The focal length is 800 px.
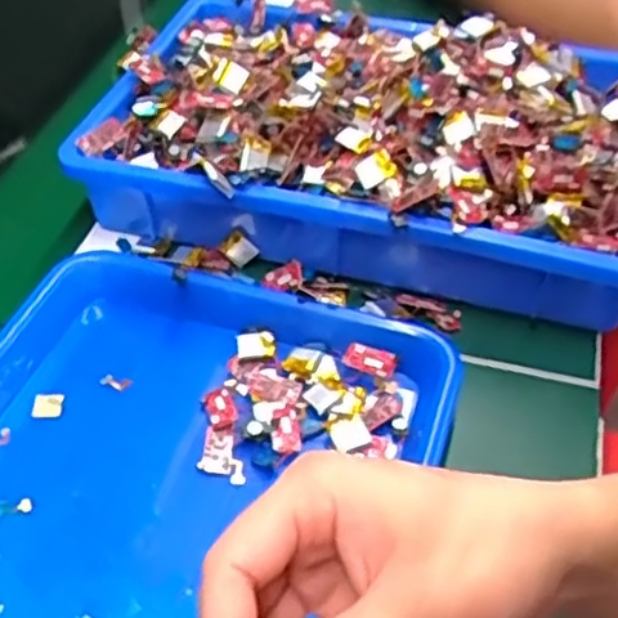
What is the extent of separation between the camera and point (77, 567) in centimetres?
36.7

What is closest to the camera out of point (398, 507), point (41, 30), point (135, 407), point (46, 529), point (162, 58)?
point (398, 507)

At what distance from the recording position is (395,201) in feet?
1.522

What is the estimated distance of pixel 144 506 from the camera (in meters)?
0.393

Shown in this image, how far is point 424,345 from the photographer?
45.1 centimetres

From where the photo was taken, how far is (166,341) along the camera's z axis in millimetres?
466

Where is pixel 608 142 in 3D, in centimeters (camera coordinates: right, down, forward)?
(18.5, -10.3, 51.2)

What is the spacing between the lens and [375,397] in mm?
437

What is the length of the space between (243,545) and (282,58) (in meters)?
0.453

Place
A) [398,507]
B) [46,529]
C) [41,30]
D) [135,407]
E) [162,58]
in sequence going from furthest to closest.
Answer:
[41,30], [162,58], [135,407], [46,529], [398,507]

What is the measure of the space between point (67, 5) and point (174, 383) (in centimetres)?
108.7

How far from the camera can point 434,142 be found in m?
0.501

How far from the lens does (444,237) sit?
0.459 m

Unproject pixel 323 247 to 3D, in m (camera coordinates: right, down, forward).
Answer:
(0.009, -0.037, 0.501)

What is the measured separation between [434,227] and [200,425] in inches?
6.77

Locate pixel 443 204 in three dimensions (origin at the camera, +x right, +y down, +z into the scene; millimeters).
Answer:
(75, -58, 459)

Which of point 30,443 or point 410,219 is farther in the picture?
point 410,219

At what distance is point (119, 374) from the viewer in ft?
1.481

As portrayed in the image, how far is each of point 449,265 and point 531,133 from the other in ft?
0.310

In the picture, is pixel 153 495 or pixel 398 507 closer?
pixel 398 507

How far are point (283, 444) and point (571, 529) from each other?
0.612 feet

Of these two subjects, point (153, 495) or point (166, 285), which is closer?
point (153, 495)

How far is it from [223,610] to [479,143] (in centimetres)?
33.4
